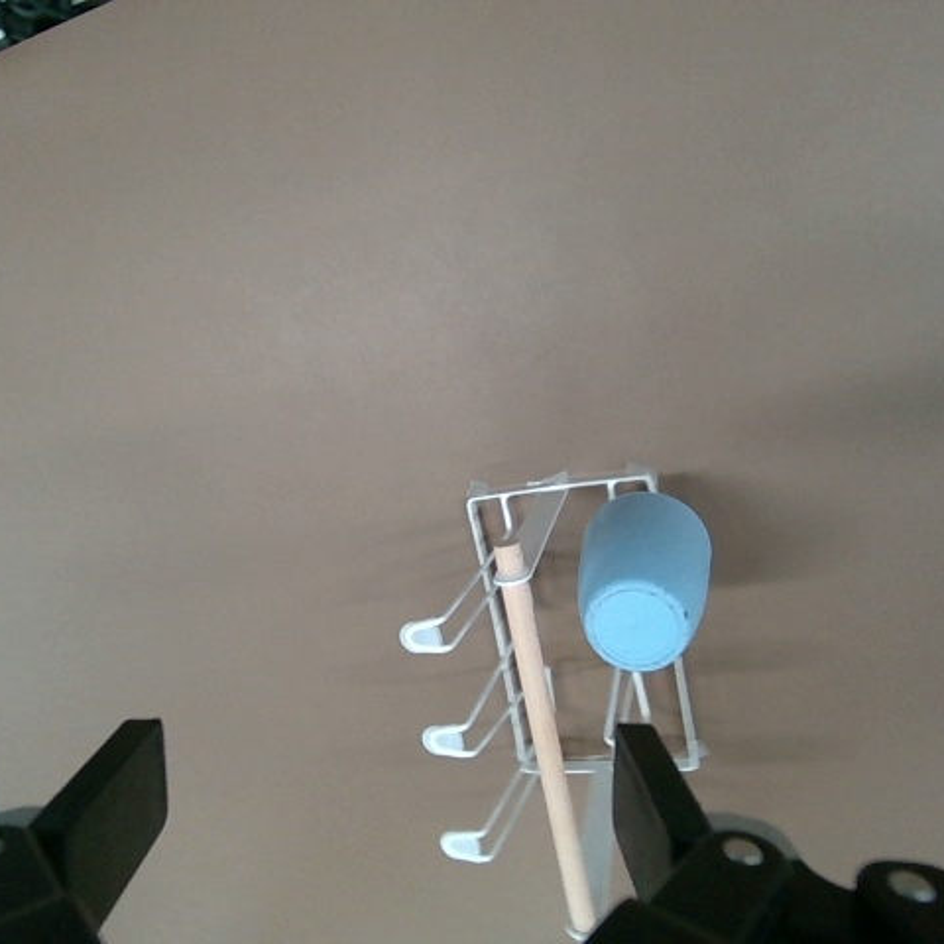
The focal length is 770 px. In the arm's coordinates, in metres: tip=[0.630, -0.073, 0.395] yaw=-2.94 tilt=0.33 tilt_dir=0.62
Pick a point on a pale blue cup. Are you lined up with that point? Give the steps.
Pale blue cup: at (648, 541)
Going straight down, the gripper lands at: (589, 448)
Gap right in the picture ~ 0.045 m
Gap up in the picture ~ -0.028 m
Picture right, in the arm's axes = (cos(yaw), sin(yaw)) = (cos(-2.94), sin(-2.94)) = (-0.980, -0.200)
Picture up, in the arm's axes = (-sin(yaw), cos(yaw)) = (0.200, -0.980)
Move = gap right * picture right + gap up * picture up = 0.045 * (-0.980, -0.200) + (-0.028) * (0.200, -0.980) = (-0.050, 0.018) m
Target = tip + move = (0.630, -0.073) + (-0.050, 0.018) = (0.580, -0.055) m
Length of the move = sqrt((-0.050)**2 + 0.018**2) = 0.053 m
Lined up (within 0.02 m)? 0.053 >= 0.02, so no
